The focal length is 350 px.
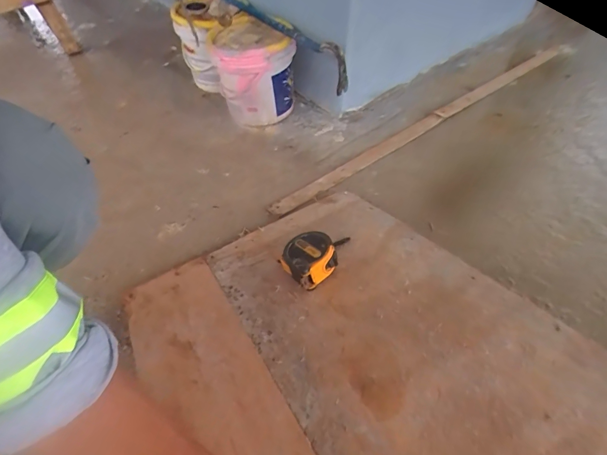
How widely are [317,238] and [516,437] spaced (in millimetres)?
326

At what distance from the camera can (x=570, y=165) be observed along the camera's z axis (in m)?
0.81

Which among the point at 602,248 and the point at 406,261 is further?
the point at 602,248

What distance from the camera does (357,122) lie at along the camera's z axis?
91.4 centimetres

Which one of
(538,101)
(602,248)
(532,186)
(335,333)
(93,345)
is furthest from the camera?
(538,101)

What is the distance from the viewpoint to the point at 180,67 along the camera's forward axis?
1069 millimetres

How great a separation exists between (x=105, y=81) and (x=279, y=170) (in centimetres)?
72.6

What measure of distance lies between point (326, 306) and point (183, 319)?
0.678ft

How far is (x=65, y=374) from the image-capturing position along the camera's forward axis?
0.778ft

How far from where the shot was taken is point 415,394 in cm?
37.3

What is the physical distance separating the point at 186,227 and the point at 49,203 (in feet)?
1.41

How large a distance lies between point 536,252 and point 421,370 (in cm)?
41.3

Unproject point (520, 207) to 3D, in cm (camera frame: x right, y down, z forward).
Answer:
(44.7, -4.0, 72.8)

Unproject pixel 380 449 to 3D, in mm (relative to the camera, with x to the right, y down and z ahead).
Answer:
(73, 211, 335)

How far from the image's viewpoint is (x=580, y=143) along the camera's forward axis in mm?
859

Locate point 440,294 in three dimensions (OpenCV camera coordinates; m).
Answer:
(0.181, 0.088, 0.467)

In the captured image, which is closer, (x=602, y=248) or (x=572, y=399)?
(x=572, y=399)

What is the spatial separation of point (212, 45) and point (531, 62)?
3.268 ft

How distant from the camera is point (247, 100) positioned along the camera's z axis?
0.84 metres

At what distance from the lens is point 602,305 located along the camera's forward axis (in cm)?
58.6

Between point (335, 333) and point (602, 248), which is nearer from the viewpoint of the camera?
point (335, 333)

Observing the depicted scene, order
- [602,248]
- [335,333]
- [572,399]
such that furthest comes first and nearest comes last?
[602,248] → [335,333] → [572,399]

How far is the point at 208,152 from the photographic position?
2.740 feet
